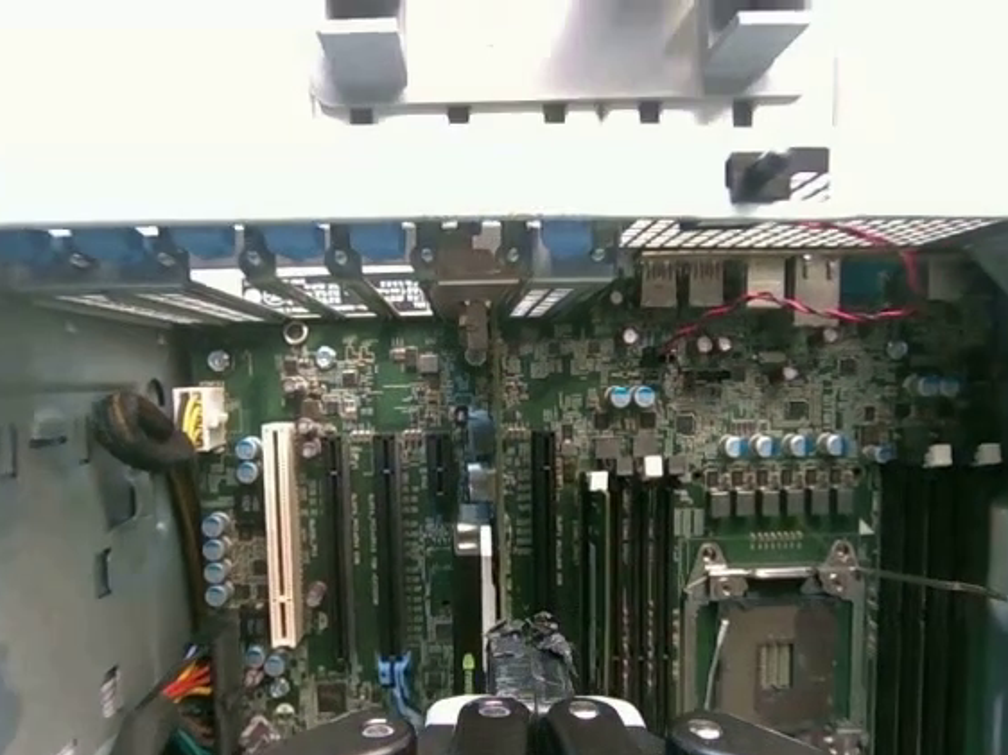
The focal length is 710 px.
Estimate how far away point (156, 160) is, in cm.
12.3
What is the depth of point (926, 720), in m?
0.29
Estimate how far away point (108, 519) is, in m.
0.22
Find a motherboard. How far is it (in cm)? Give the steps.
Location: (634, 467)
Edge pixels: (202, 525), (878, 507)
Apparent span = √((878 - 202)² + (525 - 507)²) = 676 px
Physical span ≈ 27.2 cm
Depth = focal length · physical span / apparent span = 710 · 27.2 / 676 = 28.6 cm
